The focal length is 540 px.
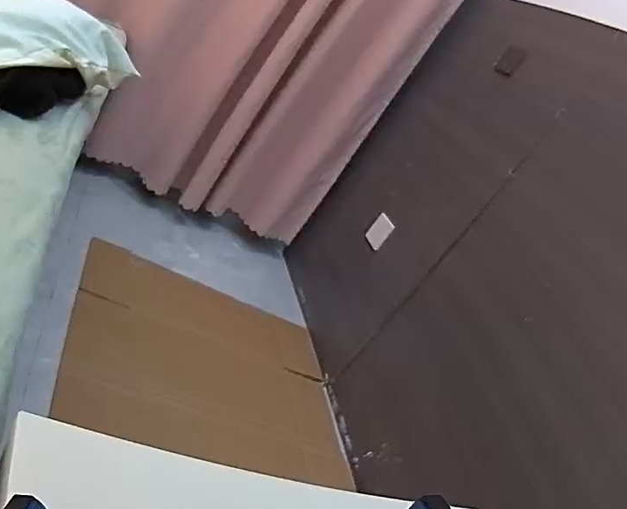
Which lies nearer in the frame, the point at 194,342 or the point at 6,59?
the point at 6,59

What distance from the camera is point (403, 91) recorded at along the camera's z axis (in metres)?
1.72

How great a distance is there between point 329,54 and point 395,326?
818 millimetres

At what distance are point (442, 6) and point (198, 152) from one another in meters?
0.90

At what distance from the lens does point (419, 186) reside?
1.44 metres

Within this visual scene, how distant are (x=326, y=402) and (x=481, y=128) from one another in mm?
812

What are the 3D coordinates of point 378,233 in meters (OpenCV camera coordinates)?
(0.181, -0.062, 1.502)

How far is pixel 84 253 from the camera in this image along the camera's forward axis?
3.986 ft

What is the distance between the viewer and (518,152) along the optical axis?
117.9cm

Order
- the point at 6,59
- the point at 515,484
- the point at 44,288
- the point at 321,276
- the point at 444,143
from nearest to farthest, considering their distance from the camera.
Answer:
the point at 6,59
the point at 515,484
the point at 44,288
the point at 444,143
the point at 321,276

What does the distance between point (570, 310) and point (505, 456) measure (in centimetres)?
28.4

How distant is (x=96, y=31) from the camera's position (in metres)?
0.70

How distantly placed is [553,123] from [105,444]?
1.15 meters

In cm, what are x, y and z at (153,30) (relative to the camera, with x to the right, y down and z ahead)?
(-42.5, -65.8, 140.0)

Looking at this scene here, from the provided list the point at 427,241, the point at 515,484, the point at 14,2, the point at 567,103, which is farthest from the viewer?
the point at 427,241

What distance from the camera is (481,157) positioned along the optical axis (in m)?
1.28

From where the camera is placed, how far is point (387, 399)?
3.869 ft

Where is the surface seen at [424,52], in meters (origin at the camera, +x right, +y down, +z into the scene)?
(0.372, -0.661, 1.643)

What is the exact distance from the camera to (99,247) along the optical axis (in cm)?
126.6

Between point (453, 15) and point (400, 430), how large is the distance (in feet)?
4.41

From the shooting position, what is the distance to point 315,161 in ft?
5.51

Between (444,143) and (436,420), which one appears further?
(444,143)

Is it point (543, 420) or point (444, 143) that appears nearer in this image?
point (543, 420)
